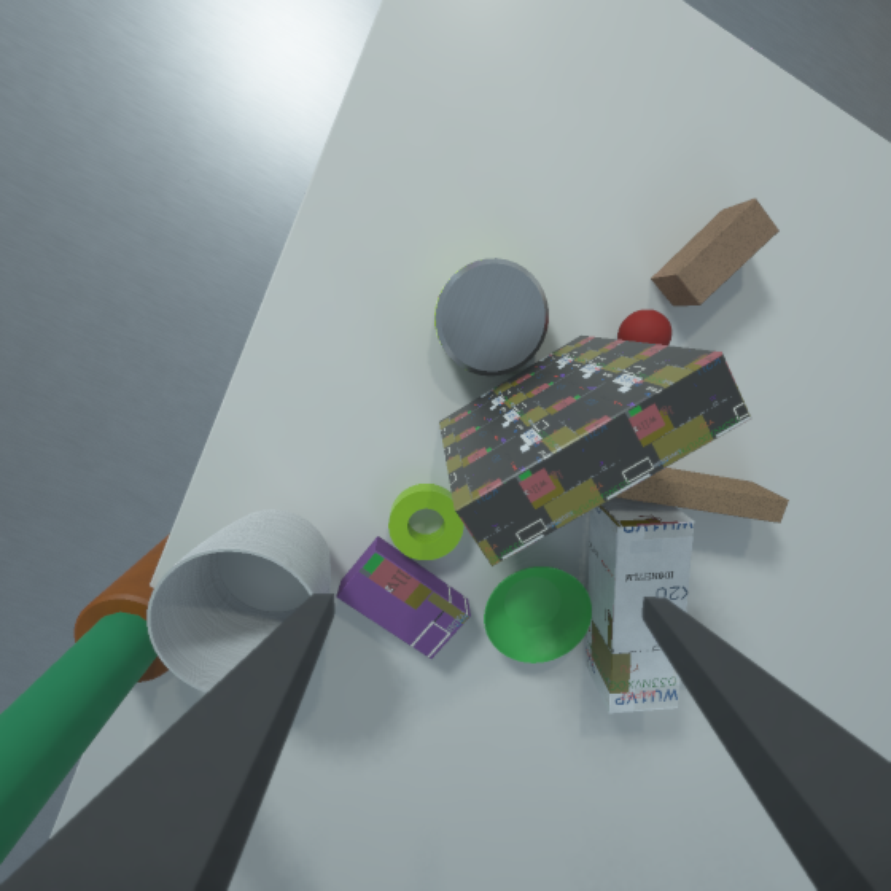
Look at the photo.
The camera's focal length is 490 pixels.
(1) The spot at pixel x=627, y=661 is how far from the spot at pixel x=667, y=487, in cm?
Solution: 15.0 centimeters
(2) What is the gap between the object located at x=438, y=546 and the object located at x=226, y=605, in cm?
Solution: 5.5 centimeters
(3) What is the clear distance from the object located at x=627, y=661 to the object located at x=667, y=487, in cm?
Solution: 0.5 centimeters
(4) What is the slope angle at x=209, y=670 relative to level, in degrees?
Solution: 87 deg
